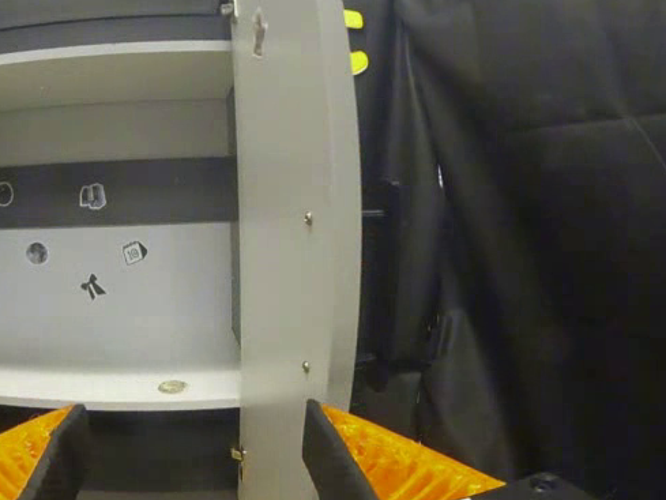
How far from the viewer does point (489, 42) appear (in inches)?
33.33

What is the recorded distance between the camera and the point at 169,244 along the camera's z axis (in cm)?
72.1

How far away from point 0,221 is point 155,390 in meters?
0.429

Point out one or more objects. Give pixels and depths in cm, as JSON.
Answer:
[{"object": "shoe cabinet", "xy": [83, 136], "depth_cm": 62.1}]

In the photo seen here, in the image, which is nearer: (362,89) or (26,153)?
(26,153)

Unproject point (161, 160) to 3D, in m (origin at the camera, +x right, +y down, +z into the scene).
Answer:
(-0.291, -0.178, 0.694)

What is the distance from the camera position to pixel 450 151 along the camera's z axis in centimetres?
106.4

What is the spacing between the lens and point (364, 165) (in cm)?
107.0

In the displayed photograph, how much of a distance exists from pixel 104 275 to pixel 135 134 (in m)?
0.290

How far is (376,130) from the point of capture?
1085mm

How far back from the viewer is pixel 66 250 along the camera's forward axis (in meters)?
0.637

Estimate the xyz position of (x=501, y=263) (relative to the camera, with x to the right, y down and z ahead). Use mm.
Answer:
(395, 38, 958)

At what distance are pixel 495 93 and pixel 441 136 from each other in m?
0.230

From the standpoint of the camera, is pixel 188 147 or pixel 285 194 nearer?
pixel 285 194

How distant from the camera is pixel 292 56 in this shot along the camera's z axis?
0.242 metres

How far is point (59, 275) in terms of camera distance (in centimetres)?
63.5

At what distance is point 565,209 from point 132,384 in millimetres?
806

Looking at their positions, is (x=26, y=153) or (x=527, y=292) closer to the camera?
(x=26, y=153)
